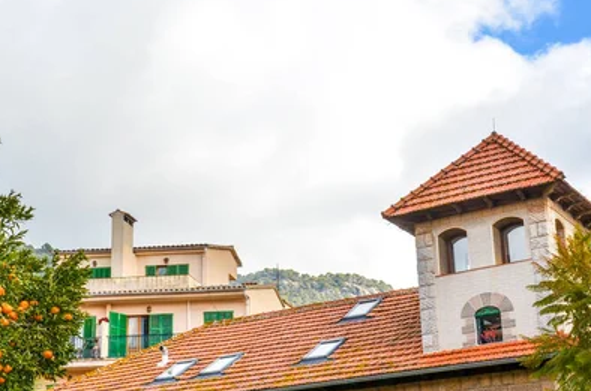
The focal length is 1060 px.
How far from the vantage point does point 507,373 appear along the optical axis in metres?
18.7

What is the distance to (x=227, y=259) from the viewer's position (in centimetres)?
5086

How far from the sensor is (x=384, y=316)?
22989 millimetres

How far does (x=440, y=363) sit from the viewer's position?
19479mm

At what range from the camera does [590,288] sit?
14.8 m

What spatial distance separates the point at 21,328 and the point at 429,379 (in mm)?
9767

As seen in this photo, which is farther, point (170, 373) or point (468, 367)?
point (170, 373)

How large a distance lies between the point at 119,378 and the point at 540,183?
10.5 meters

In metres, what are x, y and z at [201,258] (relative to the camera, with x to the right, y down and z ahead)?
(-4.47, 3.00, 50.13)

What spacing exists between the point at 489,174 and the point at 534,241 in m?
1.95

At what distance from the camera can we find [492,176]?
21712mm

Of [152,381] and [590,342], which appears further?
[152,381]

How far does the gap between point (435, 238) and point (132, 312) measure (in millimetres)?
25682

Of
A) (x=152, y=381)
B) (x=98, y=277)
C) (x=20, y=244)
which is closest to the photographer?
(x=20, y=244)

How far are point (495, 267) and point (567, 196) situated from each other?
7.02ft

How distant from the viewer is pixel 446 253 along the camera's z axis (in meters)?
21.9

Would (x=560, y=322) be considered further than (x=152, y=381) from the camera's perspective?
No

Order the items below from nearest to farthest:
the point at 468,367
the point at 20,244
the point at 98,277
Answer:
the point at 20,244, the point at 468,367, the point at 98,277

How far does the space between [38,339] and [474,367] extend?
934 centimetres

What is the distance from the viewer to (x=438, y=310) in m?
21.0

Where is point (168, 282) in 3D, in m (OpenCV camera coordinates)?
(-5.71, 3.92, 47.31)

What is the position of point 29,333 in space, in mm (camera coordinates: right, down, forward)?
(-3044, 1578, 11895)

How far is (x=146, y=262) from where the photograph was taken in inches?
1974
